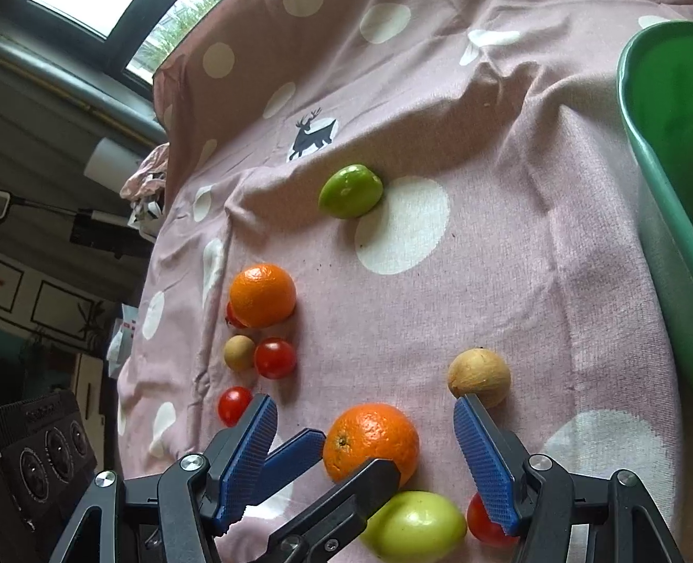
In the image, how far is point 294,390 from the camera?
200mm

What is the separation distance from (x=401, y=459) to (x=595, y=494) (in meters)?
0.077

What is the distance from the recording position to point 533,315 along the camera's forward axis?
0.123 meters

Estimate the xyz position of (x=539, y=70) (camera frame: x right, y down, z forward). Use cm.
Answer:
(10.9, -12.9, 13.6)

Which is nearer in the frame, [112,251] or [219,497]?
[219,497]

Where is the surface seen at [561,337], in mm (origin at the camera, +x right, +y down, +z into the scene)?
(85, 20, 107)

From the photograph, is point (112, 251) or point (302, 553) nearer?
point (302, 553)

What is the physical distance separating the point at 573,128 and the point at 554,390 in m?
0.122

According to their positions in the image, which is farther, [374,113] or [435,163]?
[374,113]

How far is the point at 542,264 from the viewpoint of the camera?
0.416ft

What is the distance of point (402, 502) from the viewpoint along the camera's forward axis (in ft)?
0.345

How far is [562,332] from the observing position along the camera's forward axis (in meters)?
0.107

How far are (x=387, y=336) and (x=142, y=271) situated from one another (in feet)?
6.980

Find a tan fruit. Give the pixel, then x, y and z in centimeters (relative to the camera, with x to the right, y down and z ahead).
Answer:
(478,377), at (5.0, 3.6, 11.2)

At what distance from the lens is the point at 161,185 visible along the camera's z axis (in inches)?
24.58

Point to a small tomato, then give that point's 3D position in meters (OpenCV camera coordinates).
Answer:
(483, 527), at (0.049, 0.087, 0.083)

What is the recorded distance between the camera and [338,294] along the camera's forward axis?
0.210 metres

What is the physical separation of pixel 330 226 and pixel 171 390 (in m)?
0.247

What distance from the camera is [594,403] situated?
8.3cm
